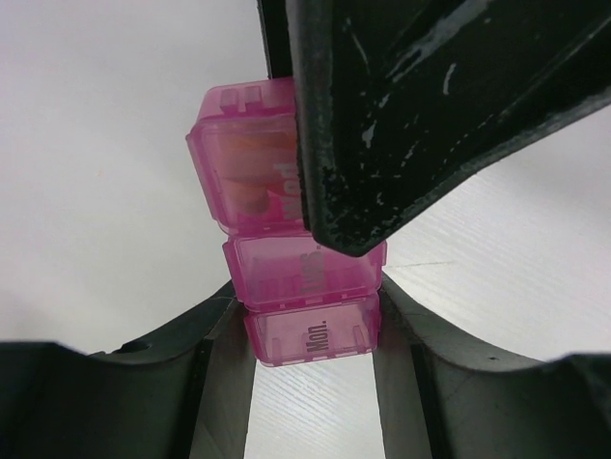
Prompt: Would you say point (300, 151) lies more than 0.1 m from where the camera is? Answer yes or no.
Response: No.

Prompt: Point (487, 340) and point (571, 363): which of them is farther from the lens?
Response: point (487, 340)

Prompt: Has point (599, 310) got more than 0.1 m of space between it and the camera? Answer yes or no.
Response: Yes.

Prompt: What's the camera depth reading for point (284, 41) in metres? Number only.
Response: 0.083

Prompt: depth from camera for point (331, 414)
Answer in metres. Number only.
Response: 0.257

